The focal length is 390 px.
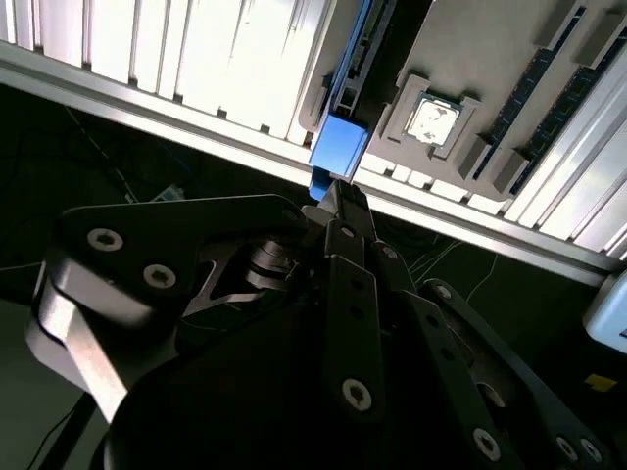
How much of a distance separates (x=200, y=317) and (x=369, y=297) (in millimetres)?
1645

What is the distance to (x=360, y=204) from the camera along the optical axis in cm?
15.1

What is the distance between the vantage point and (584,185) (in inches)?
13.97

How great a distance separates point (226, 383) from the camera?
65mm

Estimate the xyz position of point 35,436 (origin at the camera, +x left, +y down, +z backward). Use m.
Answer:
(0.903, 0.663, -1.252)

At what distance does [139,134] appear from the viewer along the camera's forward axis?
1.222 meters

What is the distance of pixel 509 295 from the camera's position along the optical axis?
150.7cm

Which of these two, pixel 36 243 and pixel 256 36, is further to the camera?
pixel 36 243

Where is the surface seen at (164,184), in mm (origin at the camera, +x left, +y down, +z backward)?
(501, -164, -1305)

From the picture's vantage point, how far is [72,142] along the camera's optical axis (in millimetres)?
1248

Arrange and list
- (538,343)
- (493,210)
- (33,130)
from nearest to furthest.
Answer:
1. (493,210)
2. (33,130)
3. (538,343)

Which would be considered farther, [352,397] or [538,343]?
[538,343]

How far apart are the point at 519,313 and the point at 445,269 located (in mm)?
393

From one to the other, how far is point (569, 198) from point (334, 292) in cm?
36.6

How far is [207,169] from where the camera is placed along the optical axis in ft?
4.174

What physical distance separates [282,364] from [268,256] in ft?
0.139

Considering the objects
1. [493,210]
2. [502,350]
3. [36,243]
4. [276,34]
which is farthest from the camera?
[36,243]

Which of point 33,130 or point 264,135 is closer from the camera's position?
point 264,135

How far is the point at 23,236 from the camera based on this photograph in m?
1.439

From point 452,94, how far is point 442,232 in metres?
0.138

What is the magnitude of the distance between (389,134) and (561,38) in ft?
0.440

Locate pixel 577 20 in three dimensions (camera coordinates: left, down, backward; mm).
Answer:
(-179, -144, -258)

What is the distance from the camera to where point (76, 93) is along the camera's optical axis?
336mm
